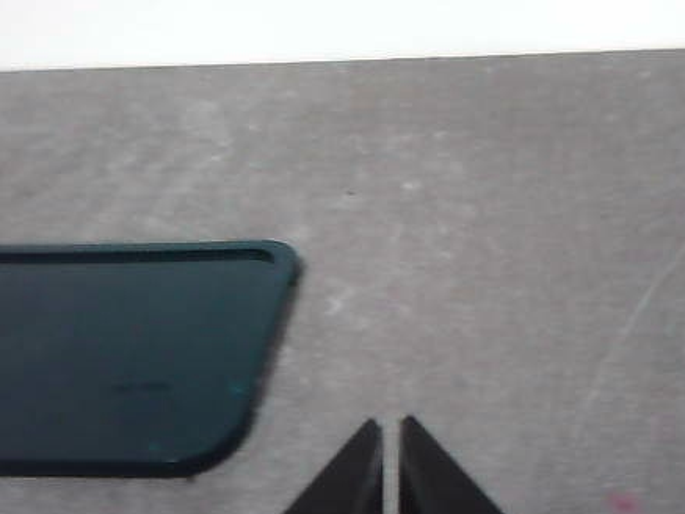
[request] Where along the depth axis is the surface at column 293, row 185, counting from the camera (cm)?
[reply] 48.0
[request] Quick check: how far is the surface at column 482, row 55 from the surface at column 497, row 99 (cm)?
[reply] 10.9
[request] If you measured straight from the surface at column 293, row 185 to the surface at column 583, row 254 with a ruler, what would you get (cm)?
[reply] 20.0
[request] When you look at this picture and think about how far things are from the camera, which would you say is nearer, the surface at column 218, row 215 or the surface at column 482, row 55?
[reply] surface at column 218, row 215
